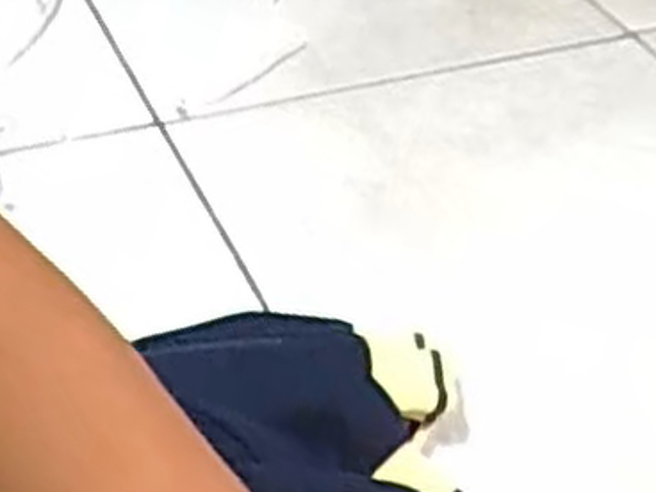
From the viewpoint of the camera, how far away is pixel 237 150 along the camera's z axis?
860mm

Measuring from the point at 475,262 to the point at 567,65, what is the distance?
232mm

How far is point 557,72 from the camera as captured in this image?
954mm

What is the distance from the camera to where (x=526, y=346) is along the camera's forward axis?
0.732 metres

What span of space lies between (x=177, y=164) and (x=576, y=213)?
262 millimetres

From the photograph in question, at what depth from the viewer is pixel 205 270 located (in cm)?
79.4

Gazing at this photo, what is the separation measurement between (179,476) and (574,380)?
1.268 feet

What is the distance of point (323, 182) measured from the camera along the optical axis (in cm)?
83.9

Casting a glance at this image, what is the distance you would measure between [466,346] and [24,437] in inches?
15.73

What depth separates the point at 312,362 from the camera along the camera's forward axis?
0.655m

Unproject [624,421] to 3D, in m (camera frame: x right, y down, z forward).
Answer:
(0.156, 0.092, 0.697)

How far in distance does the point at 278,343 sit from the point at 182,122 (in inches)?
10.64

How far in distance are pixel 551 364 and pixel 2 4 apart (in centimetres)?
54.4

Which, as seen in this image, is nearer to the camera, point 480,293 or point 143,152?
point 480,293

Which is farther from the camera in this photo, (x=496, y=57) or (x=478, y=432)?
(x=496, y=57)

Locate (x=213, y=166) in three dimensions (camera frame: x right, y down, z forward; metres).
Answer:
(-0.077, -0.053, 0.849)

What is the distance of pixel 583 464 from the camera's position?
67.7cm

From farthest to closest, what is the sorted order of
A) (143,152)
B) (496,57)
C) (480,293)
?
1. (496,57)
2. (143,152)
3. (480,293)

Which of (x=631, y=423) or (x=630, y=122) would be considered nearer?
(x=631, y=423)

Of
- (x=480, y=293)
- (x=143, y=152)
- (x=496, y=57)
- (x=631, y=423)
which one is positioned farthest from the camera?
(x=496, y=57)

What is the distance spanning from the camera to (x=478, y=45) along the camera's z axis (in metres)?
0.987

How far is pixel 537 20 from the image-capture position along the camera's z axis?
40.31 inches

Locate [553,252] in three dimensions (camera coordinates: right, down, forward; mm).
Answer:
(139, 3, 802)
